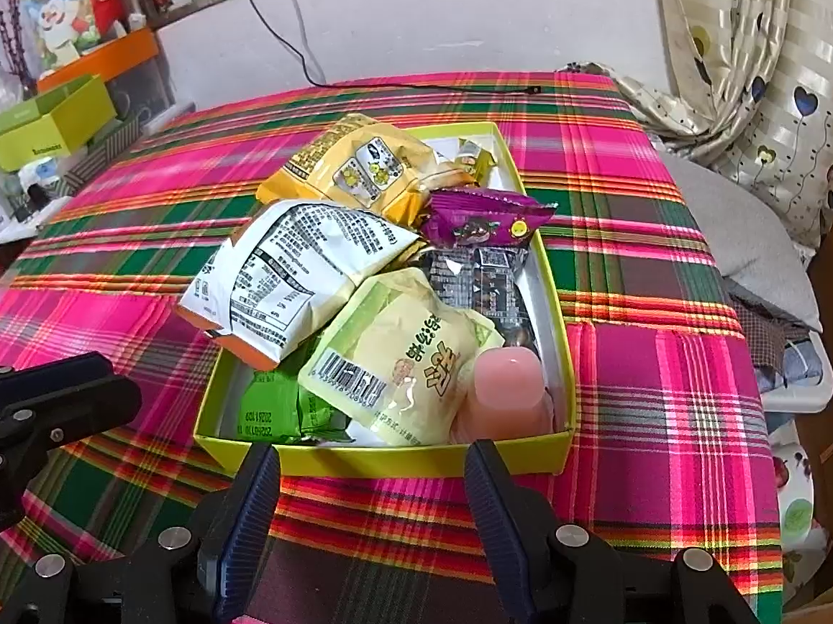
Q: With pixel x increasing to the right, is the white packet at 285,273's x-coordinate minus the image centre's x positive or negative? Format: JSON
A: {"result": "negative"}
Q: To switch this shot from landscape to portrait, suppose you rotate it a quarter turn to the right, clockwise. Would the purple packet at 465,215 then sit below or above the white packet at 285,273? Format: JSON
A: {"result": "below"}
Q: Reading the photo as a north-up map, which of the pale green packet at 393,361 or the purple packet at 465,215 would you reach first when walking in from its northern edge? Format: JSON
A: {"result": "the purple packet"}
